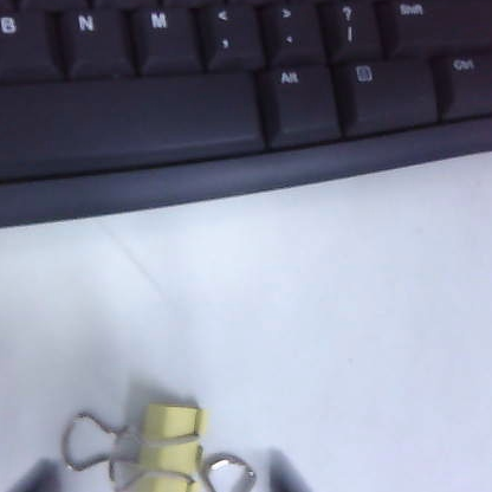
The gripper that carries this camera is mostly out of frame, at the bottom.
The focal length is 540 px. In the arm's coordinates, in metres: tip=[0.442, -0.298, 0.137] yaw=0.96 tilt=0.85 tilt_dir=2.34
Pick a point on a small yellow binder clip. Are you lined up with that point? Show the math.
Small yellow binder clip: pixel (168, 457)
Going straight down, the gripper lands at: (139, 458)
Gap right in the picture: about 0.008 m
Gap up in the picture: about 0.001 m
Picture right, in the arm's axes = (cos(yaw), sin(yaw)) = (cos(0.96), sin(0.96)) = (0.574, 0.819)
Picture up, in the arm's axes = (-sin(yaw), cos(yaw)) = (-0.819, 0.574)
Move = gap right * picture right + gap up * picture up = 0.008 * (0.574, 0.819) + 0.001 * (-0.819, 0.574) = (0.004, 0.007) m
Goal = tip + move = (0.442, -0.298) + (0.004, 0.007) = (0.446, -0.291) m
Length of the move = sqrt(0.004^2 + 0.007^2) = 0.008 m
Lined up (within 0.02 m)? 0.008 < 0.02, so yes
